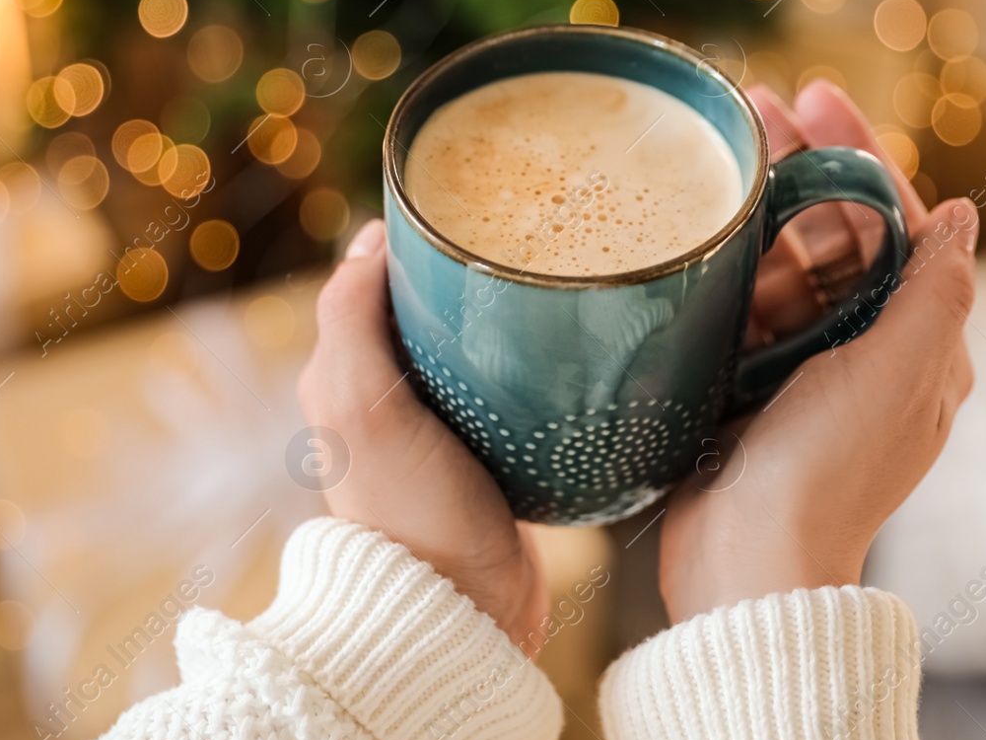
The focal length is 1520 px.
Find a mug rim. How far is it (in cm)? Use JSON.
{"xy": [560, 277], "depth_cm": 32.6}
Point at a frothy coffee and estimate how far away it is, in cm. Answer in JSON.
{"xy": [573, 173], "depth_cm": 37.0}
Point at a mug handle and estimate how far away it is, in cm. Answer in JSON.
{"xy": [880, 274], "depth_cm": 38.8}
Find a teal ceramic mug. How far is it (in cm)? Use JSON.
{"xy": [612, 337], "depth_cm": 33.7}
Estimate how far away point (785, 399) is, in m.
0.40
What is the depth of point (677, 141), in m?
0.38
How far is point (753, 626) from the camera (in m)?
0.36
